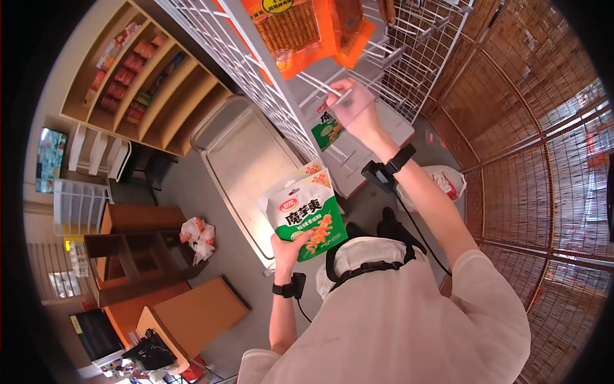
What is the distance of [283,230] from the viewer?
425 millimetres

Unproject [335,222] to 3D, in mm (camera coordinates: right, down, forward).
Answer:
(33, 62, 484)

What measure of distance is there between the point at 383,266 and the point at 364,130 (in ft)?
0.961

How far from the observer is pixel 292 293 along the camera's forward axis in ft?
1.506

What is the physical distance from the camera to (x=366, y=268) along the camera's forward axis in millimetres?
423

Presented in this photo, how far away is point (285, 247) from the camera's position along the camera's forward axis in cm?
42.2

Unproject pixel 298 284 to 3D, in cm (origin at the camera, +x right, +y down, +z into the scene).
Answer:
(-6.1, 22.3, 47.3)

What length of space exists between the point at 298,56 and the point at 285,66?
0.026 m

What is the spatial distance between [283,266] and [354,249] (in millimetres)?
193

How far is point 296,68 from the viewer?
264 millimetres

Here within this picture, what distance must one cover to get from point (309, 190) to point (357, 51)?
0.992ft

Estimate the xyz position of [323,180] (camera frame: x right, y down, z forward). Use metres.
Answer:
(0.002, -0.034, 0.394)

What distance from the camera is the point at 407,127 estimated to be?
1.140 m

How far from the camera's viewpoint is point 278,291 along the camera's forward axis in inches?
16.70

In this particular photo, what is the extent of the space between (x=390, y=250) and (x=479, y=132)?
0.987m

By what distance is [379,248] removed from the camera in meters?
0.481

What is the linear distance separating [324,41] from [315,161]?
242 millimetres

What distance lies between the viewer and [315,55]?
10.35 inches
